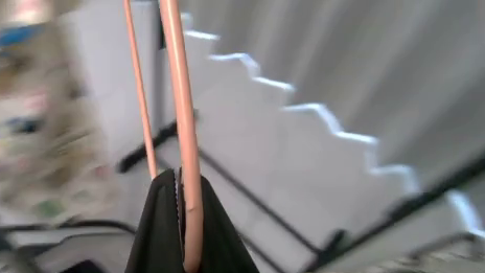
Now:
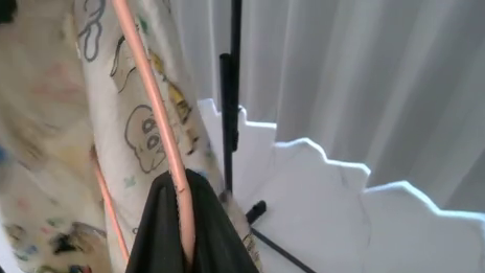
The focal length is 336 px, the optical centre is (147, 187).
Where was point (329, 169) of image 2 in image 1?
[258, 86]
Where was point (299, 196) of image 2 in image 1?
[227, 108]
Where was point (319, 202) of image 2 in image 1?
[243, 115]
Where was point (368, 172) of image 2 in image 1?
[290, 91]
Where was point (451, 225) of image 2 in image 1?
[347, 144]
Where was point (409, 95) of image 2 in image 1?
[335, 14]
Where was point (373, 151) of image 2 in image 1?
[298, 70]
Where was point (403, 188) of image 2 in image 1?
[318, 109]
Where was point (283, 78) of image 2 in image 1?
out of view
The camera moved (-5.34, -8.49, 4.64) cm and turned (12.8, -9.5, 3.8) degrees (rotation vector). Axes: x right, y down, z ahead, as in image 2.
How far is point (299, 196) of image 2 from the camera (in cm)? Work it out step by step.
Same point in image 1: (227, 108)
Lens distortion: small
With the camera's turn undone = (227, 108) rotated by (-12.8, 9.5, -3.8) degrees = (282, 175)
Disparity in y = 175 - 196 = -21 px
Pixels from centre = 175 - 187 = -12 px
Depth = (focal length * move down - pixels from centre * move ahead) / disparity = (336 * (-8.49) - (-12) * 4.64) / (-21) = (-2852.64 - (-55.68)) / (-21) = -2796.96 / (-21) = 133.2 cm
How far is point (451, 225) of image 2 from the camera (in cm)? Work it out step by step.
Same point in image 1: (347, 144)
Lens distortion: too large to triangulate
Depth ≈ 114.5 cm
